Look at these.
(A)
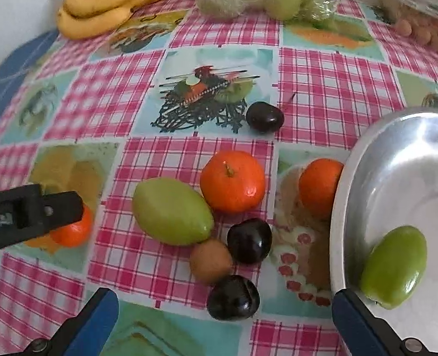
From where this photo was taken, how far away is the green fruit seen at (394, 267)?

10.9 centimeters.

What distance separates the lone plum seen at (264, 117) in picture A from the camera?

18.2 centimeters.

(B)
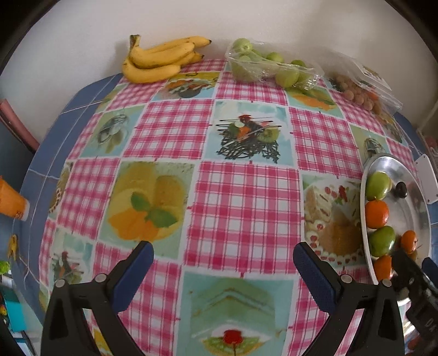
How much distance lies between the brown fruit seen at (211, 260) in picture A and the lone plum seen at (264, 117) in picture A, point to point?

10.8 centimeters.

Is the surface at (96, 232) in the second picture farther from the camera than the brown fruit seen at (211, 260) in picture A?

Yes.

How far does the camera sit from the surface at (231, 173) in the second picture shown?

20.1 centimeters.

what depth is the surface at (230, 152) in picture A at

15.7 centimeters.

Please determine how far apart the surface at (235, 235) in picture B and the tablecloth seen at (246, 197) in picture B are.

4.5 centimeters.

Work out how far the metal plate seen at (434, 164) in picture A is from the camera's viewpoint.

16.0 centimeters.

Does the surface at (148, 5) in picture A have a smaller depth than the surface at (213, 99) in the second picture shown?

No.

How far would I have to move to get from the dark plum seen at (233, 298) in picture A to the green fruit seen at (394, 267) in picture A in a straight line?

9.1 centimeters.

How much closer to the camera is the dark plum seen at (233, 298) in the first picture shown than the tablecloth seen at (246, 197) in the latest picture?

6.5 centimeters.

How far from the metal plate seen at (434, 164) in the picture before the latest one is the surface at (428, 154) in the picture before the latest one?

1.0 centimeters.

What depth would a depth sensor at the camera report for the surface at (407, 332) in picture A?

11.2 centimeters.

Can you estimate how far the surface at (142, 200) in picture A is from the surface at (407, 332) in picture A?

19.5 centimeters.

